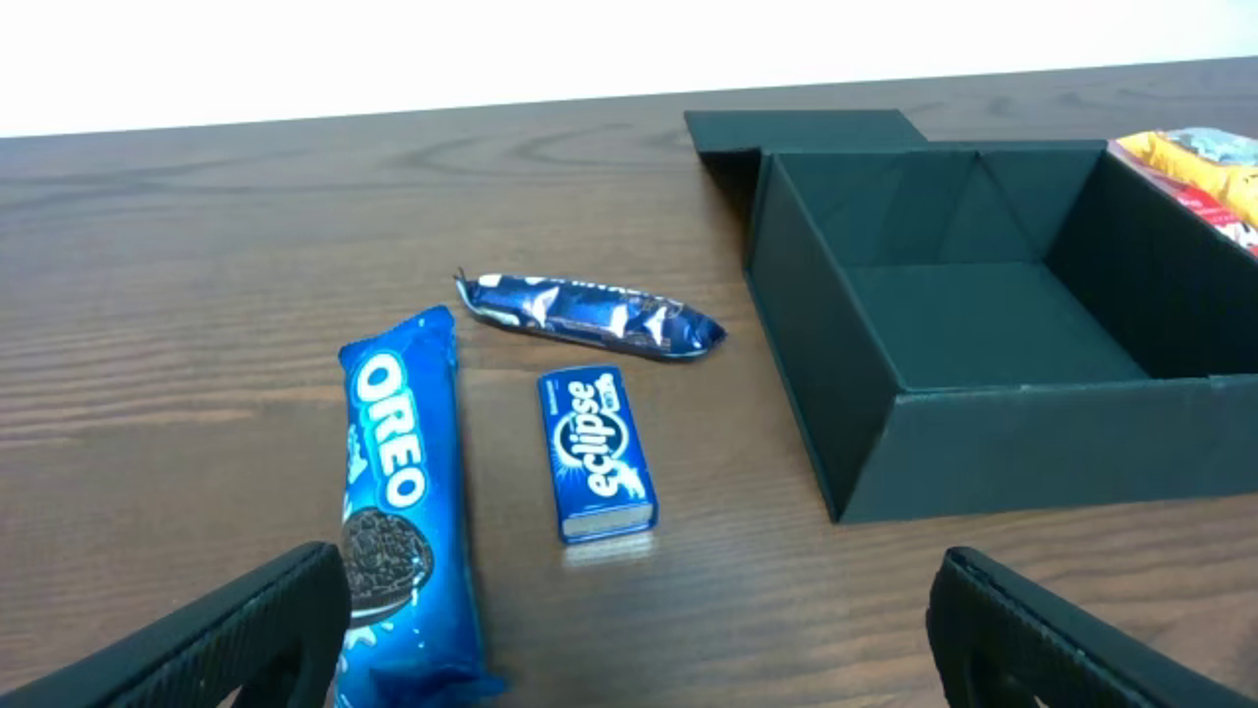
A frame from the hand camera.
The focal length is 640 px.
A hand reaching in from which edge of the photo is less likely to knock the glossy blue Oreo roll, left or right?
Right.
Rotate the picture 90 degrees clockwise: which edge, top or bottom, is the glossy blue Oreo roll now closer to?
Top.
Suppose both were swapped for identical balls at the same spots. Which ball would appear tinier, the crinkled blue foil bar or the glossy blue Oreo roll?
The crinkled blue foil bar.
